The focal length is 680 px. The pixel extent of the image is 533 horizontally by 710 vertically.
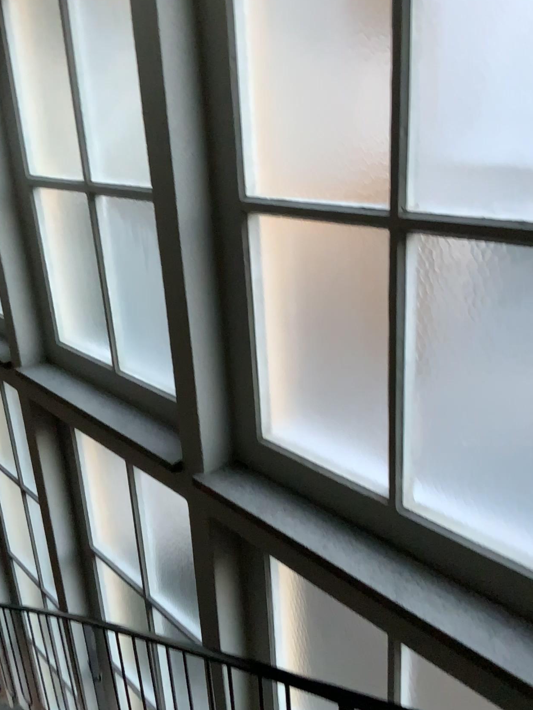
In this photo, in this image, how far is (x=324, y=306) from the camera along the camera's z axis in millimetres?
2037

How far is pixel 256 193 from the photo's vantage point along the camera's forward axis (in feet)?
7.00

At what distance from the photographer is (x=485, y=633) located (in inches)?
67.1

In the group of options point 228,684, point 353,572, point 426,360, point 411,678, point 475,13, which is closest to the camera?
point 475,13

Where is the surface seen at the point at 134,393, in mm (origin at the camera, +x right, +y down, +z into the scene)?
(-603, 173, 3133)

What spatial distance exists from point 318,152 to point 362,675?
1.69 m

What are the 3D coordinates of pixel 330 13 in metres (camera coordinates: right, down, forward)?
(0.16, -0.86, 1.73)

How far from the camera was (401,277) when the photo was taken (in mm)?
1766

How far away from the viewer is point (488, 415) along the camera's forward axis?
1669 mm

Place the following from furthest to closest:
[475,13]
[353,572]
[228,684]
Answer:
[228,684], [353,572], [475,13]

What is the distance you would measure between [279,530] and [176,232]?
1.01 meters

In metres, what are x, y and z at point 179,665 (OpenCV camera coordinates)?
(-0.33, 1.18, 2.59)

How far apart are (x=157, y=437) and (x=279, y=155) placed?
1.38 meters

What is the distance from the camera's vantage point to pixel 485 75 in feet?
4.77

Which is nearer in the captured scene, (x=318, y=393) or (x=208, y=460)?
(x=318, y=393)

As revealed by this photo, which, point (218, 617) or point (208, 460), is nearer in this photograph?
point (208, 460)

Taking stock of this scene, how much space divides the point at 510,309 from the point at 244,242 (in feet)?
3.15

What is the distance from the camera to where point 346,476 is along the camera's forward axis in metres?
2.18

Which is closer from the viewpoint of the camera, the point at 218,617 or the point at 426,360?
the point at 426,360

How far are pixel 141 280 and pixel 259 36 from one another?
117 centimetres

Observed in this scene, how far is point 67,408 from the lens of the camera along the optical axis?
3338 millimetres

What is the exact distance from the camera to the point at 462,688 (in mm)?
1977

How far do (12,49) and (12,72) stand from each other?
6.2 inches
